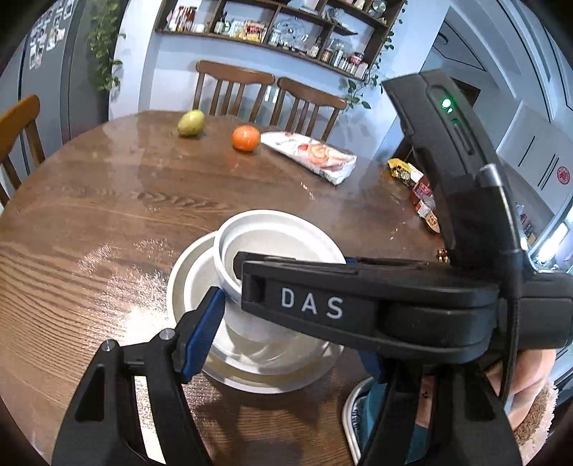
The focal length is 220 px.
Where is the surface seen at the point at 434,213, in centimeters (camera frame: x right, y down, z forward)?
(37.2, -5.3, 46.5)

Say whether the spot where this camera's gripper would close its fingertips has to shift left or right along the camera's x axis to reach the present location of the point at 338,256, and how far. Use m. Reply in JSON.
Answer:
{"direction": "right", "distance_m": 0.034}

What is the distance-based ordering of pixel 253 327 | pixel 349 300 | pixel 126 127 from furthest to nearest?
pixel 126 127 > pixel 253 327 > pixel 349 300

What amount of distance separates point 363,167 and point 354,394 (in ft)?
2.032

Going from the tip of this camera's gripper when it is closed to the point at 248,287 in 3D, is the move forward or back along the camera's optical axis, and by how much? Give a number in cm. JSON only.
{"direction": "back", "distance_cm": 5.9}

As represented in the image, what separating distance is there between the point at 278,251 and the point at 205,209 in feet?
0.503

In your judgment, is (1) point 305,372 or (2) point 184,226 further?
(2) point 184,226

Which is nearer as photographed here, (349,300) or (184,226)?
(349,300)

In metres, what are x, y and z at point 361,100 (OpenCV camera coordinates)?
(0.486, -0.881, 1.191)

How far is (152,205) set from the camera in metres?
0.243

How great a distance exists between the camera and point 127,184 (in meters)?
0.252

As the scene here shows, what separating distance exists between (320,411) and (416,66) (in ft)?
6.065

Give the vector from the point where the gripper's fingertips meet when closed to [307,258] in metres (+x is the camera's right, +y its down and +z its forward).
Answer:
(0.015, -0.017, 0.030)

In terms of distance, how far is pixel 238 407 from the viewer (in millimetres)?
131

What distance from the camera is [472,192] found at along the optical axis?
0.145ft

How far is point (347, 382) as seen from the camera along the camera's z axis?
172 millimetres

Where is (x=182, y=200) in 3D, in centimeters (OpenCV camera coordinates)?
(-14.1, -4.5, 26.9)

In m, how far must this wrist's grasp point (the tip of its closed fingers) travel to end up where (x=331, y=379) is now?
0.117

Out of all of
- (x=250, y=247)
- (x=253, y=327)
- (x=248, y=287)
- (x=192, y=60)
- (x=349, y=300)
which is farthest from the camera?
(x=192, y=60)

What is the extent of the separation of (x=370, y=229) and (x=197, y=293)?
323mm

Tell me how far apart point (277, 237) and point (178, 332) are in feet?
0.333

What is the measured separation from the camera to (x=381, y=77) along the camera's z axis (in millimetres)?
1096

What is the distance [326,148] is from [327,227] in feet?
0.708

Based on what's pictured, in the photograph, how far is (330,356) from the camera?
139 mm

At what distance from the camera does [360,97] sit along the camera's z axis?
118.0 cm

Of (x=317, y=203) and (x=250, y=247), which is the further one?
(x=317, y=203)

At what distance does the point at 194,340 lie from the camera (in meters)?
0.075
